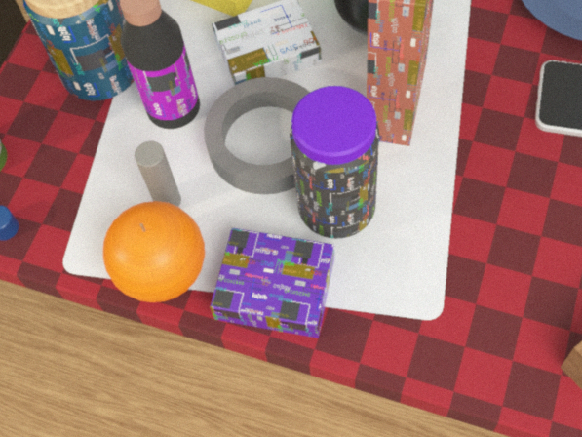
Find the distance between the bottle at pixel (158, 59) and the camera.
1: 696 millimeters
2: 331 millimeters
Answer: 1
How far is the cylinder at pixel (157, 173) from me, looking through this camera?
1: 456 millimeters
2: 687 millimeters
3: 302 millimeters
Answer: 2
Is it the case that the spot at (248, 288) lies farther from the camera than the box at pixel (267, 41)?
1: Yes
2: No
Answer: 2
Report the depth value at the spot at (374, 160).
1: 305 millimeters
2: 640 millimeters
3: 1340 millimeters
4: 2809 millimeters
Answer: 2
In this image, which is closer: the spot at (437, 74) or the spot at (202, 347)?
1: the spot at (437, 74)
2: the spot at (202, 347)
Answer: 1
